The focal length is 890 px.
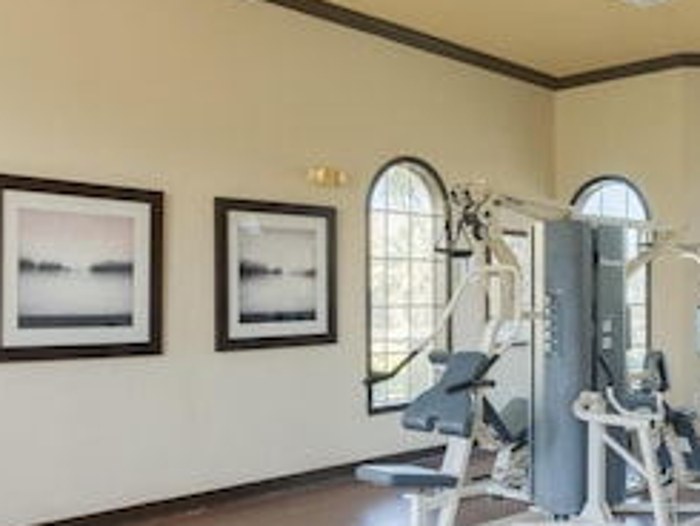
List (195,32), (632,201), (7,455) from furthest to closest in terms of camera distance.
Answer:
1. (632,201)
2. (195,32)
3. (7,455)

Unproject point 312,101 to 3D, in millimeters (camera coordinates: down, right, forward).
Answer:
(-1164, -229, 6806)

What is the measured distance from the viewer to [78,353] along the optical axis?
5530mm

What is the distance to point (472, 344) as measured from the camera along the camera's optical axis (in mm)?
7603

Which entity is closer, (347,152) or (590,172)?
(347,152)

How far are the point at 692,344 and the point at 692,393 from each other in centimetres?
44

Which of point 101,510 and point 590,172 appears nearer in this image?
point 101,510

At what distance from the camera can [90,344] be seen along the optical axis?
558 cm

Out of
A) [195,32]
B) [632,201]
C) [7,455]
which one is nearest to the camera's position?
[7,455]

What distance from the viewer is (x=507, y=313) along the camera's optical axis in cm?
558

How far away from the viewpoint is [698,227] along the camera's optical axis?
24.9ft

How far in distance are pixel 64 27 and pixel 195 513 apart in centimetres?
305

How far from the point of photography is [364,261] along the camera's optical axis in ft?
23.1

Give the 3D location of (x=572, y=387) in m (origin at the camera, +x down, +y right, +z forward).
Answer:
(0.76, 1.38, 5.29)

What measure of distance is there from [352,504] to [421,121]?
3.26 meters

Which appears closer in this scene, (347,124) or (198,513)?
(198,513)

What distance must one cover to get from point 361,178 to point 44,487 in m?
3.17

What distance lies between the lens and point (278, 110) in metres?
6.60

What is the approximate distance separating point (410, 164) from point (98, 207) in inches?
107

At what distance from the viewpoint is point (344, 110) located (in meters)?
7.00

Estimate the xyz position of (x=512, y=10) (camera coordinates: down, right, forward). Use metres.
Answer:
(-1.91, 1.27, 6.87)

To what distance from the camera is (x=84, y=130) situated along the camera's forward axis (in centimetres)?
565

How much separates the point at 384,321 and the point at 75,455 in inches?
104
